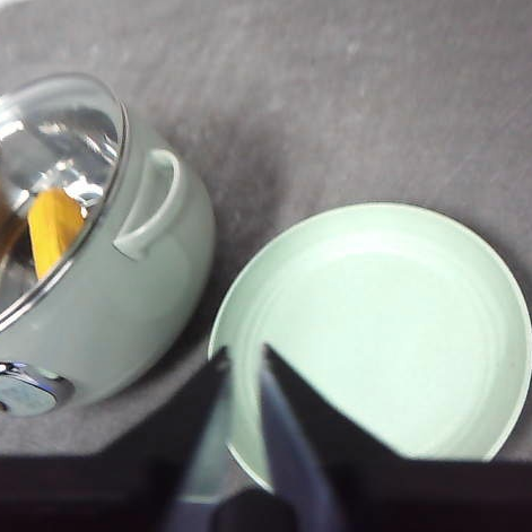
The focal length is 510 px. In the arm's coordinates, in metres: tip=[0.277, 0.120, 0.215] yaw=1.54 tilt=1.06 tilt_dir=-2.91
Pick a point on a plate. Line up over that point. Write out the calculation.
Plate: at (393, 308)
Where the gripper would land: (390, 505)
Gap right in the image ~ 0.023 m
Gap up in the image ~ 0.114 m
Image right, in the arm's axes = (cos(yaw), sin(yaw)) = (cos(1.54), sin(1.54)) = (0.031, 1.000)
Image up, in the arm's axes = (-sin(yaw), cos(yaw)) = (-1.000, 0.031)
Move = gap right * image right + gap up * image up = 0.023 * (0.031, 1.000) + 0.114 * (-1.000, 0.031) = (-0.113, 0.027) m
Target = tip + move = (0.277, 0.120) + (-0.113, 0.027) = (0.164, 0.147) m
Distance to move = sqrt((-0.113)**2 + 0.027**2) = 0.116 m
Lined up to begin with (within 0.02 m)? 0.116 >= 0.02, so no
